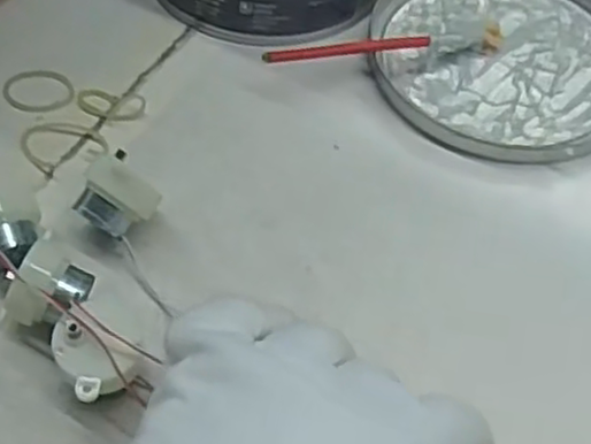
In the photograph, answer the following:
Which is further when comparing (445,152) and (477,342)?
(445,152)

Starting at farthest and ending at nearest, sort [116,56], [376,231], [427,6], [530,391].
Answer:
[427,6] → [116,56] → [376,231] → [530,391]

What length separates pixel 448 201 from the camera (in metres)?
0.368

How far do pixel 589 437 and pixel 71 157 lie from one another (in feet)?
0.775

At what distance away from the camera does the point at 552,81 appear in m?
0.418

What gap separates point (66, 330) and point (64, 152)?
0.110 metres

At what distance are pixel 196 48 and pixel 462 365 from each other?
0.660 feet

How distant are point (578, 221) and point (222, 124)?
0.522ft

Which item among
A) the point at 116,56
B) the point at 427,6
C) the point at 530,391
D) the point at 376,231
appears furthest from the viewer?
the point at 427,6

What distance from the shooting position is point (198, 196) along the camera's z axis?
35.6cm

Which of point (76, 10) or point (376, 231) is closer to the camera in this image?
point (376, 231)

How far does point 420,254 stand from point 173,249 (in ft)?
0.335

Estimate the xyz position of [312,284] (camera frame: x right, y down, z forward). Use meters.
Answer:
(0.006, 0.025, 0.332)

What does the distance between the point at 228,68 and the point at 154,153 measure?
0.065 m

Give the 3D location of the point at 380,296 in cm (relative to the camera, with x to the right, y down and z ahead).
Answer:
(3.3, 2.9, 33.3)

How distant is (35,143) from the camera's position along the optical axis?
1.197 ft

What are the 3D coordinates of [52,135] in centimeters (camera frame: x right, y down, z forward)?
(-11.0, -4.0, 36.9)

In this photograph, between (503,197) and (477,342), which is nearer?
(477,342)

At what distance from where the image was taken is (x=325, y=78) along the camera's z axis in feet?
1.328

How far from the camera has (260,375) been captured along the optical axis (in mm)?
215

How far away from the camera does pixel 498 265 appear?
352 mm

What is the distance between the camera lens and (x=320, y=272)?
33.9 cm

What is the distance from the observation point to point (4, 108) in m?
0.376
